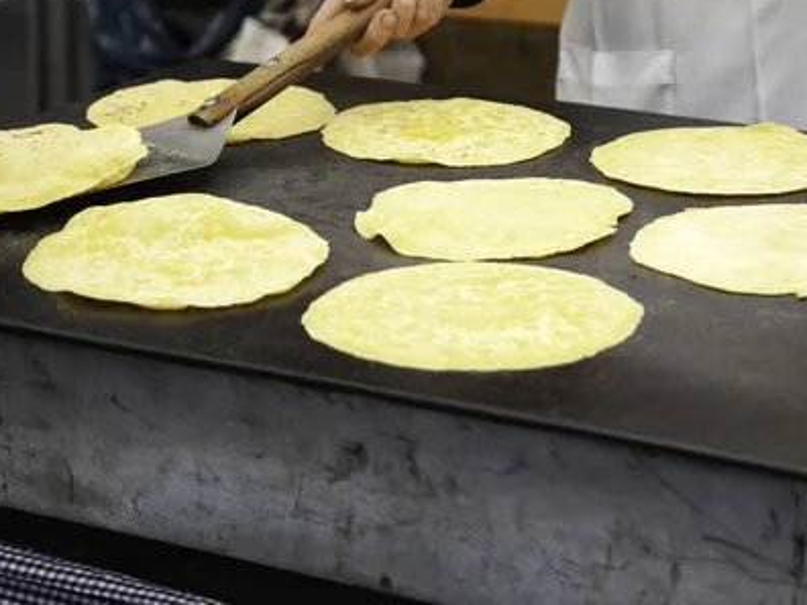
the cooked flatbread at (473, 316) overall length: 0.21m
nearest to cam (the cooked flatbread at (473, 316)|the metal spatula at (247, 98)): The cooked flatbread
